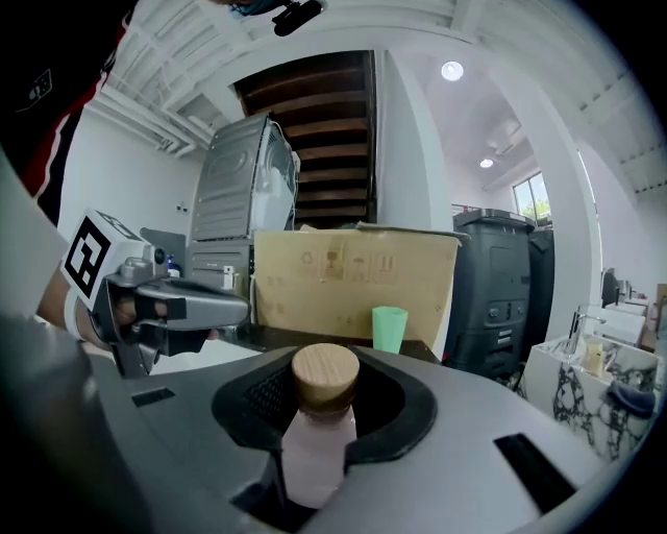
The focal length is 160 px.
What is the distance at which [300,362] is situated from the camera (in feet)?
0.247

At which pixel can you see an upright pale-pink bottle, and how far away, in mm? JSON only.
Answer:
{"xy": [324, 382], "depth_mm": 64}

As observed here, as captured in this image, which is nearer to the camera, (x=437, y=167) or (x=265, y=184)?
(x=437, y=167)

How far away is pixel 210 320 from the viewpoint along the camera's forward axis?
4.76 inches

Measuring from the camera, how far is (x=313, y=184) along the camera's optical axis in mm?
1875

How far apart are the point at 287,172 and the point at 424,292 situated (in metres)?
1.142

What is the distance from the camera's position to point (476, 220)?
1.906ft

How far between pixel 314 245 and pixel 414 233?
223mm

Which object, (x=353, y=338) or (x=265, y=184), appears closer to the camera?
(x=353, y=338)

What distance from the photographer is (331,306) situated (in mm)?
372

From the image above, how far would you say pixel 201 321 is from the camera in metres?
0.115

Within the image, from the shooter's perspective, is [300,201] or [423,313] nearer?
[423,313]

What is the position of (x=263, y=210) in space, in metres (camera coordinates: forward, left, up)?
(0.776, 0.367, 0.305)

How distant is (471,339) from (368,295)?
2.238 feet

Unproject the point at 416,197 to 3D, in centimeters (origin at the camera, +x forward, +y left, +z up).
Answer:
(65.5, -39.7, 32.8)

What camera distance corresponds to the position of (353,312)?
1.185 ft

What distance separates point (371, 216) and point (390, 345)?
2.143 meters

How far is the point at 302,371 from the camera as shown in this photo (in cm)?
6.9
